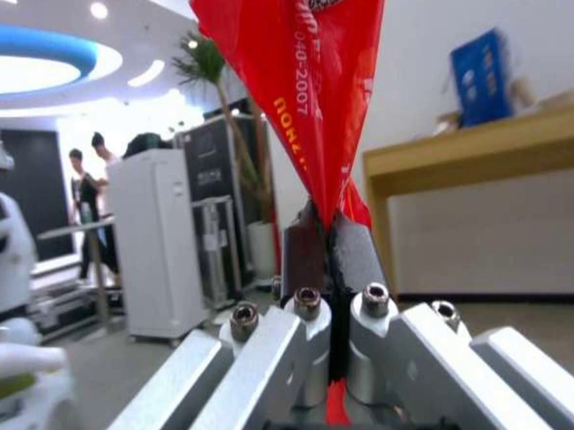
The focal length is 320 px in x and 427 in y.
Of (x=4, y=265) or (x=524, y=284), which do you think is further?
(x=524, y=284)

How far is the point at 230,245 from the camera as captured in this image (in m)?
2.713

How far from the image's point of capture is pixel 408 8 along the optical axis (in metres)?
1.854

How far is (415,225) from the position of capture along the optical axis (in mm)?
2020

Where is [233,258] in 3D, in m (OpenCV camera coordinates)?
(-0.459, 0.282, 2.739)

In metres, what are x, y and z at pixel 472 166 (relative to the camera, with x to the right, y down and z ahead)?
(0.996, -0.196, 1.666)

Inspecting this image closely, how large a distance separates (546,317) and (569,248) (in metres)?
0.323

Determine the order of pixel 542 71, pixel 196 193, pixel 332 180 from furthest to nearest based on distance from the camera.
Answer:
pixel 196 193 → pixel 542 71 → pixel 332 180

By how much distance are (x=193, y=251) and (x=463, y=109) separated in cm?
180.9

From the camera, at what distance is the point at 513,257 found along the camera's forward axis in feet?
5.782

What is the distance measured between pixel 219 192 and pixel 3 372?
1984 mm

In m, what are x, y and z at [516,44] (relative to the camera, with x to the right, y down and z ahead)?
(1.209, -0.672, 1.631)

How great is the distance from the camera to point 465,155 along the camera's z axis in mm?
1469

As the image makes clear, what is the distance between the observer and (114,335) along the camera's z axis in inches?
101.63

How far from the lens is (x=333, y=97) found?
117 mm

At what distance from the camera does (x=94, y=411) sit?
1.569m

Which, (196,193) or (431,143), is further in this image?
(196,193)

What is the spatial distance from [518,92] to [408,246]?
87.5 cm

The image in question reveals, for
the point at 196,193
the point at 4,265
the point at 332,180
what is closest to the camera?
the point at 332,180

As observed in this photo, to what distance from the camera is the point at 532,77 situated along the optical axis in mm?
1613

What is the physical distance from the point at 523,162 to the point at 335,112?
1.929 meters

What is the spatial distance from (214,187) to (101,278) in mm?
1193

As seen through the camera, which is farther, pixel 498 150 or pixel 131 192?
pixel 131 192
